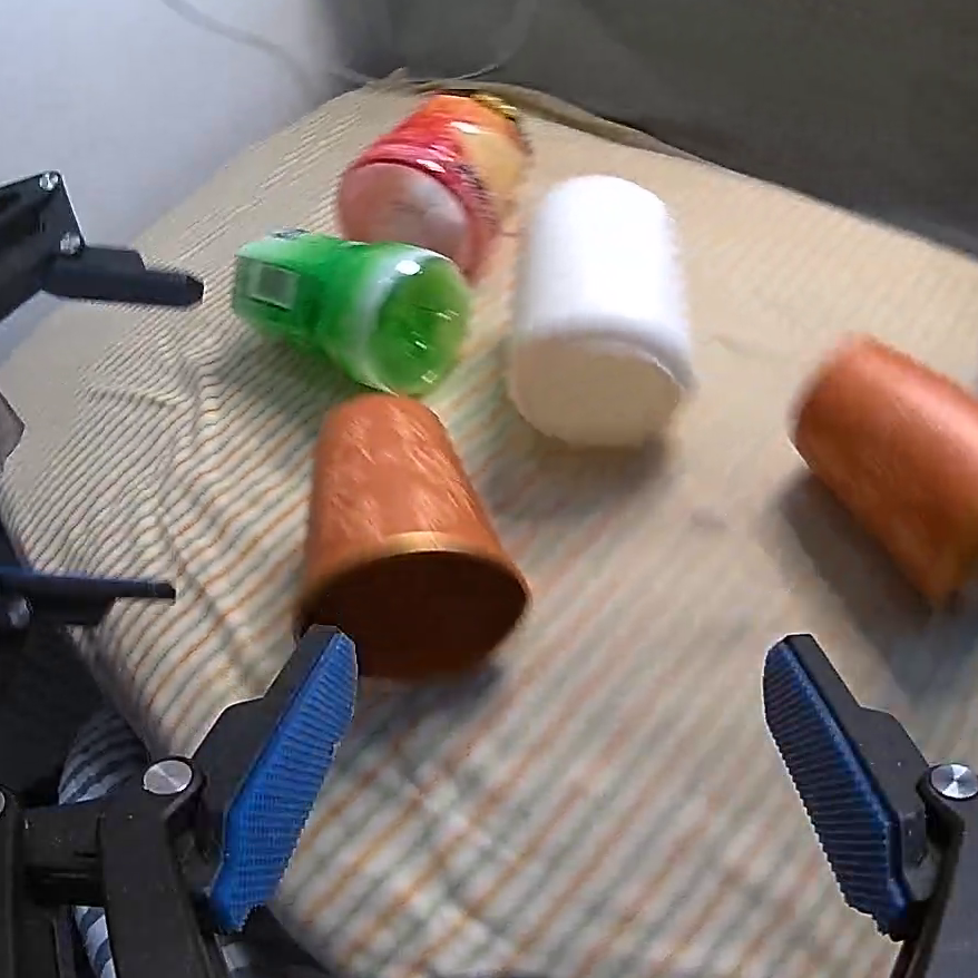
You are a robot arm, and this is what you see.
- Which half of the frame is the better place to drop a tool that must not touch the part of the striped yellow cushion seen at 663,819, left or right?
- Left
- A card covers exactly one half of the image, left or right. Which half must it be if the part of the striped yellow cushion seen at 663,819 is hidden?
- Right
